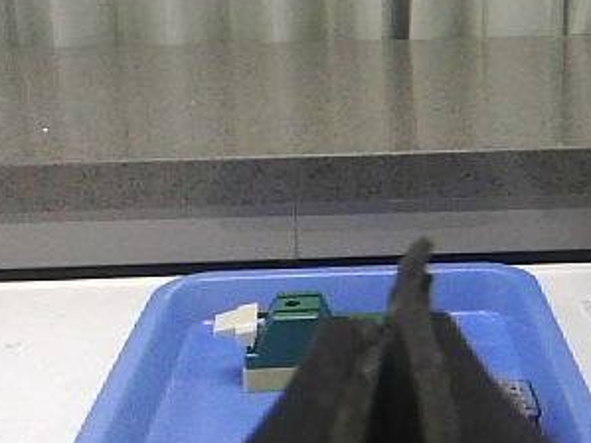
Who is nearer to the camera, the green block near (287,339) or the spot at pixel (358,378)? The spot at pixel (358,378).
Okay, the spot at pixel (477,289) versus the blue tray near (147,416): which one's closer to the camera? The blue tray near (147,416).
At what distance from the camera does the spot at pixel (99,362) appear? 25.0 inches.
